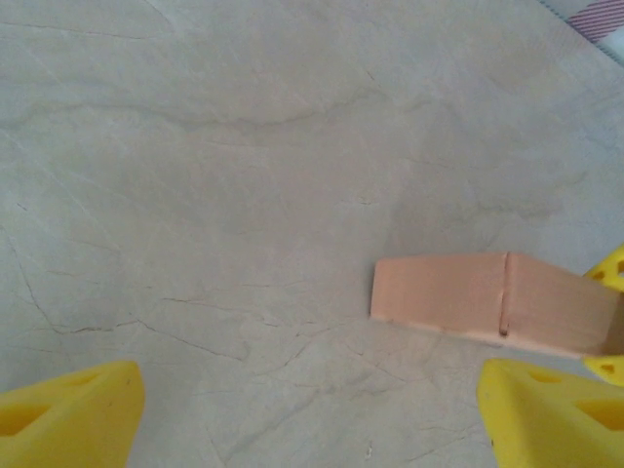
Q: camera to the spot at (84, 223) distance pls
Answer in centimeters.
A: 19.0 cm
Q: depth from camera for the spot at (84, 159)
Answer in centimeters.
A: 19.7 cm
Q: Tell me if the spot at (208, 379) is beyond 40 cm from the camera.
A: nope
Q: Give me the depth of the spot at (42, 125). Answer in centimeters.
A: 19.1 cm
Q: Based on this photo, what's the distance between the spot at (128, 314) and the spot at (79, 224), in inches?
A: 2.0 in
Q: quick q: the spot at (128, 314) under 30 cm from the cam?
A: yep
